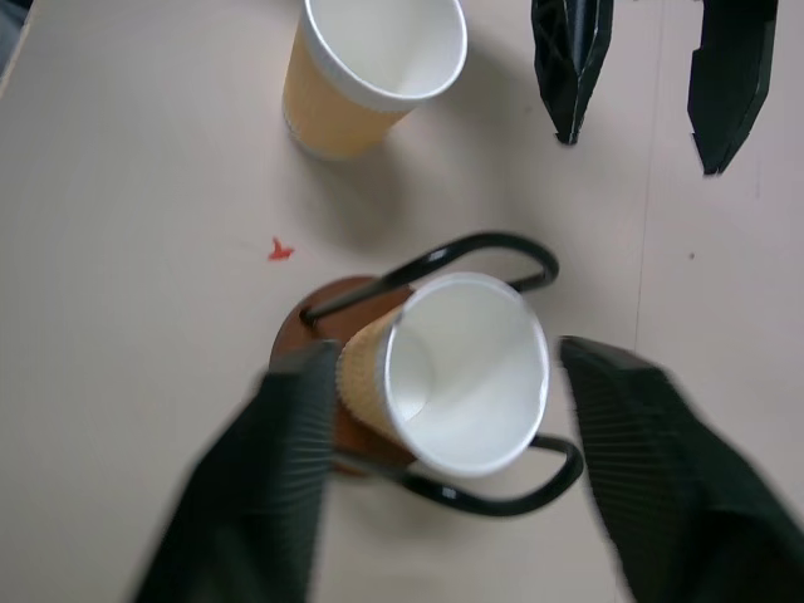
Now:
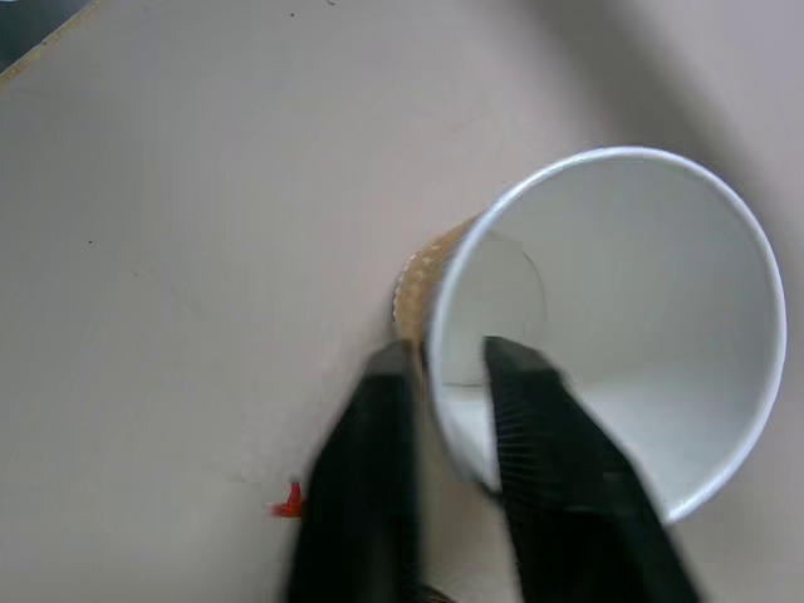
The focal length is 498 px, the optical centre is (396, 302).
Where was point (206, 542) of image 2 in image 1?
[238, 285]
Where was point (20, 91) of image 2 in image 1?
[23, 58]
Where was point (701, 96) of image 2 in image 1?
out of view
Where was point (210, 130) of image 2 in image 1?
[140, 50]
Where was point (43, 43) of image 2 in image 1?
[21, 25]
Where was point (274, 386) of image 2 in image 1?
[242, 190]
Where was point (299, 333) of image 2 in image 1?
[244, 156]
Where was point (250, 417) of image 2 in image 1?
[235, 211]
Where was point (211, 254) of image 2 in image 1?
[173, 124]
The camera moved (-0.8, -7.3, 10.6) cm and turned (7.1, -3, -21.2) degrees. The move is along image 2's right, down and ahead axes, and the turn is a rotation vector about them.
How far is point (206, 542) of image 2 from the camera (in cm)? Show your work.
Match in image 1: (238, 285)
Lens distortion: small
With the camera's turn undone = (238, 285) rotated by (-7.1, 3, 21.2) degrees = (271, 295)
Shift in y = 295 - 542 = -247 px
Pixels from centre = 295 - 302 = -7 px
Depth = (focal length * move down - pixels from centre * move ahead) / shift = (498 * (-7.3) - (-7) * 10.6) / (-247) = (-3635.4 - (-74.2)) / (-247) = -3561.2 / (-247) = 14.4 cm
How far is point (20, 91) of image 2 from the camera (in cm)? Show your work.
Match in image 1: (23, 58)
Lens distortion: small
With the camera's turn undone = (23, 58) rotated by (-7.1, 3, 21.2) degrees = (174, 35)
Shift in x = 174 - 20 = 154 px
Pixels from centre = 174 - 396 = -222 px
Depth = (focal length * move right - pixels from centre * move ahead) / shift = (498 * (-0.8) - (-222) * 10.6) / 154 = (-398.4 - (-2353.2)) / 154 = 1954.8 / 154 = 12.7 cm
